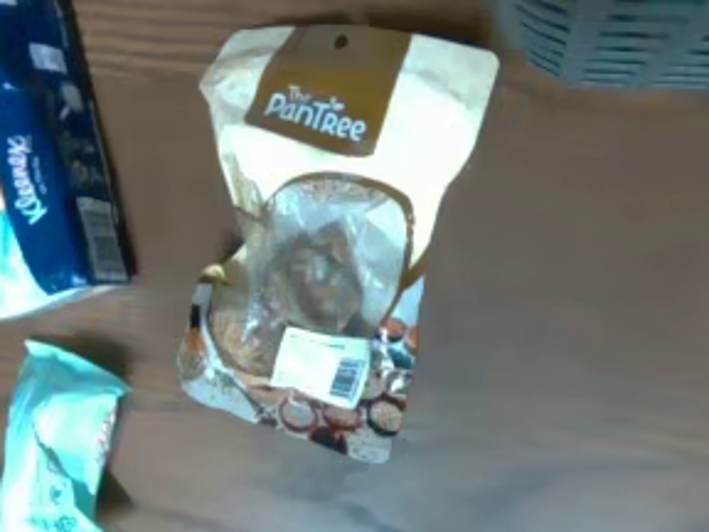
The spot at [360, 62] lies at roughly 0.396 m from the camera.
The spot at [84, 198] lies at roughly 0.425 m from the camera.
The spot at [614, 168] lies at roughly 0.420 m from the camera.
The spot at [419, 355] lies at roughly 0.432 m from the camera.
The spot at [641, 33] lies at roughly 0.279 m from the camera.
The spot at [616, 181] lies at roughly 0.419 m from the camera.
